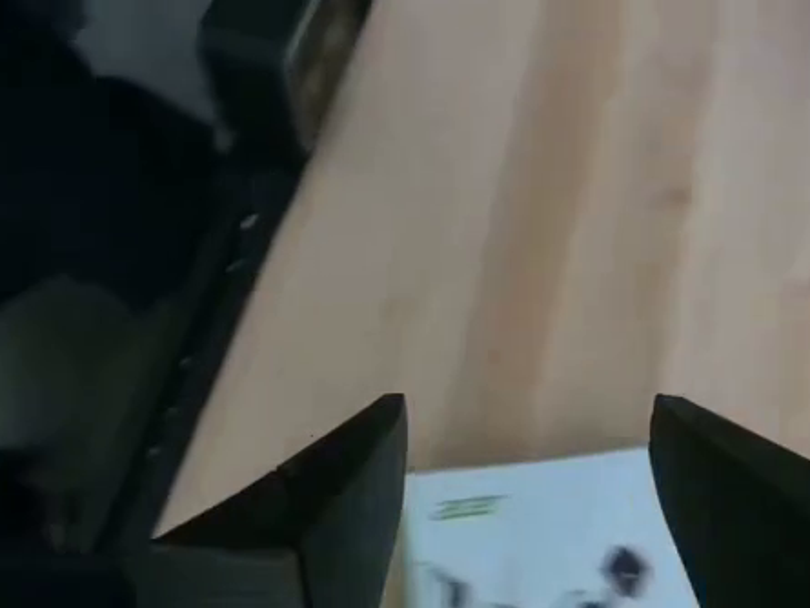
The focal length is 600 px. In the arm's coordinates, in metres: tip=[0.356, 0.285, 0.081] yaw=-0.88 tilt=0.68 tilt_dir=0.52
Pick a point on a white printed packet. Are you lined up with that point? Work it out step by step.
White printed packet: at (532, 550)
Where the gripper would land, going straight down: (489, 463)
Gap right in the image ~ 0.012 m
Gap up in the image ~ -0.024 m
Image right, in the arm's axes = (cos(yaw), sin(yaw)) = (cos(-0.88), sin(-0.88)) = (0.637, -0.771)
Image up, in the arm's axes = (-sin(yaw), cos(yaw)) = (0.771, 0.637)
Move = gap right * image right + gap up * image up = 0.012 * (0.637, -0.771) + (-0.024) * (0.771, 0.637) = (-0.011, -0.025) m
New position = tip + move = (0.356, 0.285) + (-0.011, -0.025) = (0.345, 0.260) m
Distance to move = sqrt((-0.011)**2 + (-0.025)**2) = 0.027 m
Lined up (within 0.02 m)? 0.027 >= 0.02, so no
